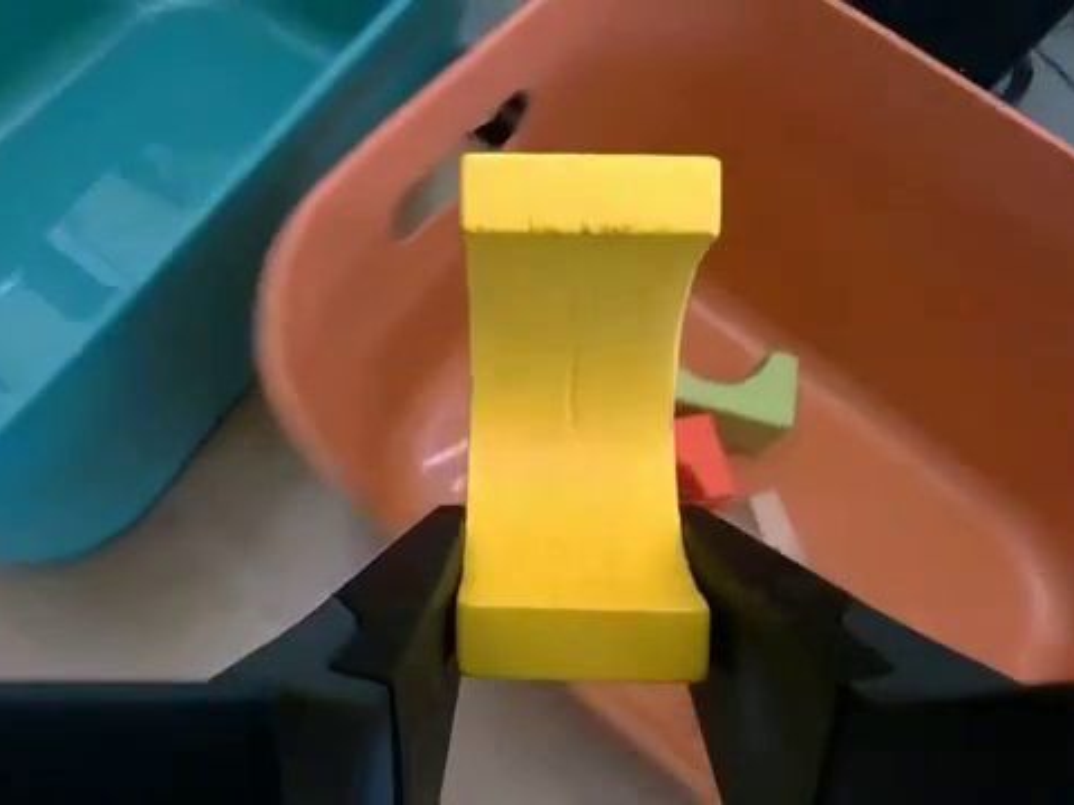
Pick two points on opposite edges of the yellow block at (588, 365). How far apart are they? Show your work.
Real size: about 6.1 cm
Edges: (585, 677), (591, 156)
Size in the image = sqrt((591 - 585)^2 + (677 - 156)^2) = 521 px
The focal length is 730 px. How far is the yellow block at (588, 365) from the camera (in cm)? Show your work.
Depth = focal length * real size / size in the image = 730 * 6.1 / 521 = 8.5 cm
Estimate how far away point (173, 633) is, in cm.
23.2
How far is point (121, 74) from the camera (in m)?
0.300
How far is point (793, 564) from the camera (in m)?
0.082
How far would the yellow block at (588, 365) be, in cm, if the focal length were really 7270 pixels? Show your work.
Depth = focal length * real size / size in the image = 7270 * 6.1 / 521 = 85.1 cm
